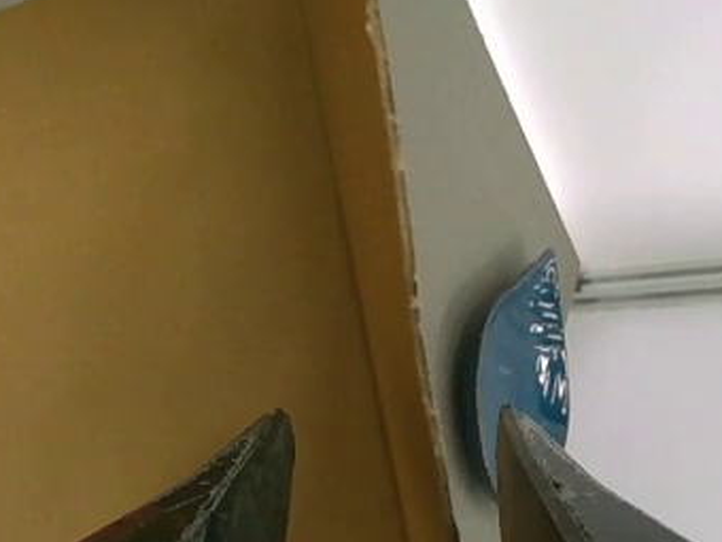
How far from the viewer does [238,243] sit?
0.19 meters

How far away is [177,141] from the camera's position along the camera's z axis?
0.19 metres

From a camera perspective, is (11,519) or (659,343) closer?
(11,519)

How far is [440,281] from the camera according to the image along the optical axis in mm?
566

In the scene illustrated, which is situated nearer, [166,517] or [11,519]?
[166,517]

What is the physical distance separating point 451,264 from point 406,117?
0.347 ft

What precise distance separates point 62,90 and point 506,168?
0.52 m

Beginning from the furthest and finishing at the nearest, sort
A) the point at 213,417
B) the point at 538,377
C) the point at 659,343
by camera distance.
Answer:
1. the point at 659,343
2. the point at 538,377
3. the point at 213,417

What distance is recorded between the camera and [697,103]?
0.68 metres

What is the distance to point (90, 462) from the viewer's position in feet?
0.66

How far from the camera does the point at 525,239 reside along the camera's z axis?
69.9 centimetres

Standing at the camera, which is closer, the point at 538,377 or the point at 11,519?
the point at 11,519

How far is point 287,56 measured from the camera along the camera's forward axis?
0.610 ft

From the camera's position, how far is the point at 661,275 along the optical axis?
0.81 m

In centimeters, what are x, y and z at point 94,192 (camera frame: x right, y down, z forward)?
(-6.1, -1.8, 19.7)

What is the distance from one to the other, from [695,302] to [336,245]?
0.69 metres

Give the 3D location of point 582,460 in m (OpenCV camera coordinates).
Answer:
(0.197, 0.167, 0.718)

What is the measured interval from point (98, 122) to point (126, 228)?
0.082 ft

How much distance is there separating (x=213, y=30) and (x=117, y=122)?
30 millimetres

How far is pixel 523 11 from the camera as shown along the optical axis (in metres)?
0.68

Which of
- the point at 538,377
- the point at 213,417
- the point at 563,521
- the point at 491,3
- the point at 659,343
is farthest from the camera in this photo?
the point at 659,343

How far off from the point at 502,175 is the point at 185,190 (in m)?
0.51

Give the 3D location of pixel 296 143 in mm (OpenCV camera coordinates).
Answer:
(-14, -28, 187)
